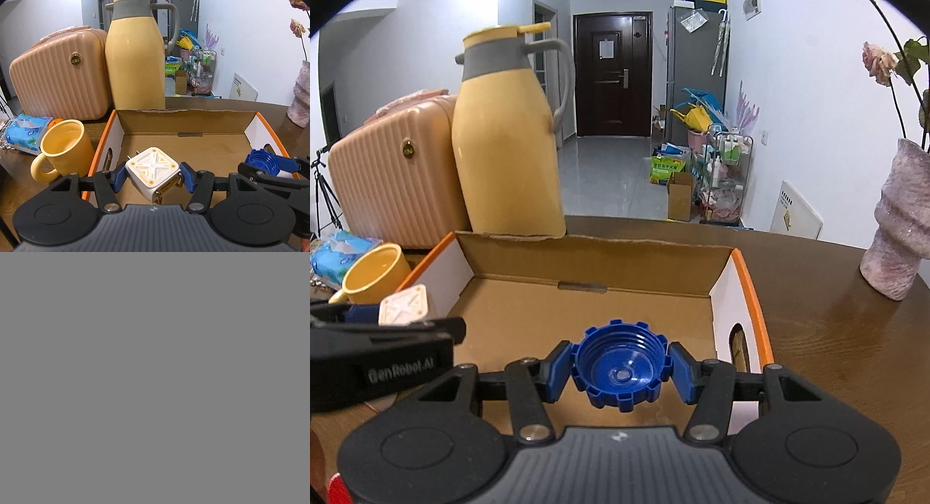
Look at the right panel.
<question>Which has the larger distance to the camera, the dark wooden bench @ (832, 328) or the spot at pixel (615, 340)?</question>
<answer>My answer is the dark wooden bench @ (832, 328).</answer>
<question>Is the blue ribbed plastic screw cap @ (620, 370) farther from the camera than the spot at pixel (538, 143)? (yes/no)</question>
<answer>No.</answer>
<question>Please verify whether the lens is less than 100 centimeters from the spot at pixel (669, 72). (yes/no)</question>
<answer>No.</answer>
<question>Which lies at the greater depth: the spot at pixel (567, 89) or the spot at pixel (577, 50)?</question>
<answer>My answer is the spot at pixel (577, 50).</answer>
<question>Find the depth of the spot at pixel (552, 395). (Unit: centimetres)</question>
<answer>10 centimeters from the camera.</answer>
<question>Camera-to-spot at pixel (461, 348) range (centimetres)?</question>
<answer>It's roughly 26 centimeters from the lens.</answer>
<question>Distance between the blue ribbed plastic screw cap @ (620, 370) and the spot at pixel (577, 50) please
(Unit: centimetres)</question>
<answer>Close to 483 centimeters.</answer>
